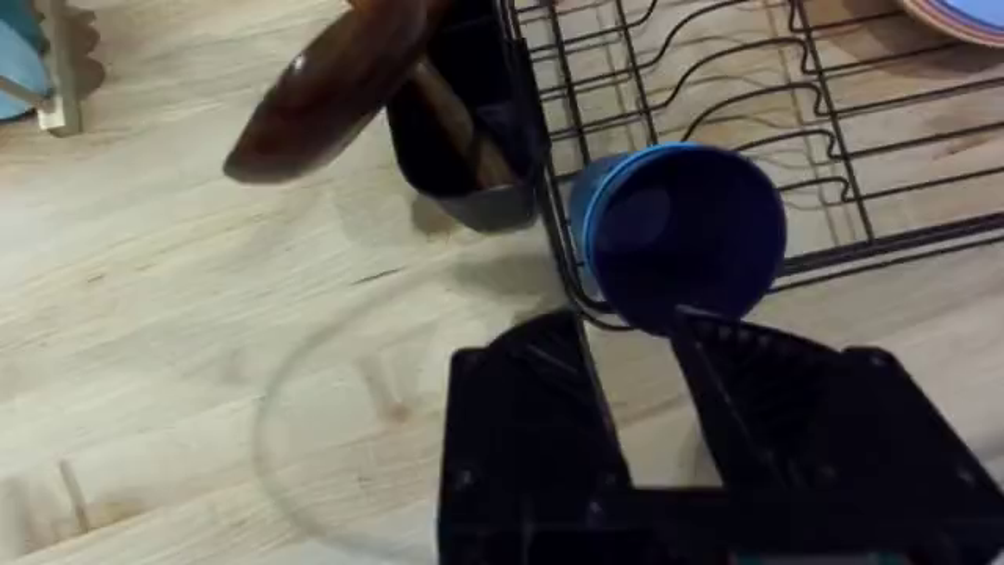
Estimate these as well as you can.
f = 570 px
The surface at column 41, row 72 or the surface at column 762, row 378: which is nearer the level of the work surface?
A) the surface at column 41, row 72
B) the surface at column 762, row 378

A)

